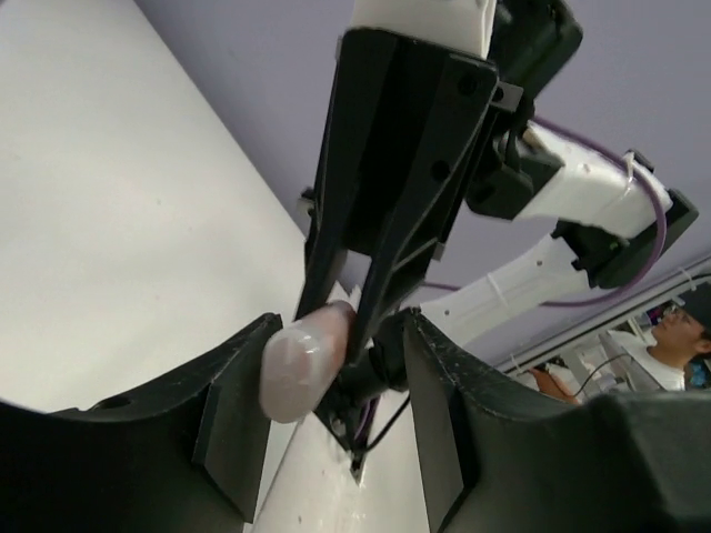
| range to the spot at pixel (494, 207) | 30cm. |
| range to the spot at pixel (292, 466) | 43cm. |
| range to the spot at pixel (338, 191) | 17cm. |
